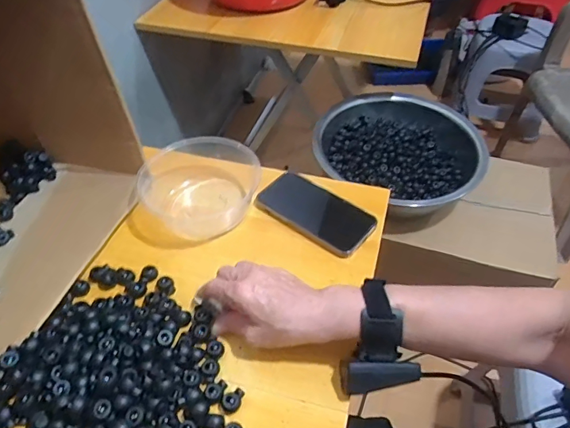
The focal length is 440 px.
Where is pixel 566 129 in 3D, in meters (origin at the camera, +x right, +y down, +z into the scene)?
(0.643, -0.194, 0.972)

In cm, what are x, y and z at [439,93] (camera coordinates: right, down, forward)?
(58.4, -45.5, 164.3)

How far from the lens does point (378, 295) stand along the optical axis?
15.53 inches

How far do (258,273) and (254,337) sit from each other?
5.8 cm

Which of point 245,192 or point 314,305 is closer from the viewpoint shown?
point 314,305

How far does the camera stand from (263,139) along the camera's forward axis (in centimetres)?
135.7

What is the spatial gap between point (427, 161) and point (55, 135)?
64.5 cm

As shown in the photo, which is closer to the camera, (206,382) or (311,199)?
(206,382)

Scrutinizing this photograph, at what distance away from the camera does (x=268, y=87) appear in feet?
5.206

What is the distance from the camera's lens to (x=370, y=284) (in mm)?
410

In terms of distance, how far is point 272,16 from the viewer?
979mm

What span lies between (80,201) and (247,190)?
8.14 inches

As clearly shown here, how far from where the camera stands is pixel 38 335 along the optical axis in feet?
1.427

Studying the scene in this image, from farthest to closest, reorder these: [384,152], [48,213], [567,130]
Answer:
[567,130] → [384,152] → [48,213]

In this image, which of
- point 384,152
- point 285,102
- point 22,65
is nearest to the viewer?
point 22,65

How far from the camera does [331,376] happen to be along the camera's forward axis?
16.56 inches

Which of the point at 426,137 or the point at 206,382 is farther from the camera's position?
the point at 426,137

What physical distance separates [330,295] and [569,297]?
7.81 inches

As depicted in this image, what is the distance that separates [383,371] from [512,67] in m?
1.207

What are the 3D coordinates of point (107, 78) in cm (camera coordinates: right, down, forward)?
(-18.9, -14.5, 49.1)

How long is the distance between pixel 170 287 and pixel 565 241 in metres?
0.983

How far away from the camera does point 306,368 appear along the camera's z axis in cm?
42.7

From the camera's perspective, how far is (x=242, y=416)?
0.400 meters
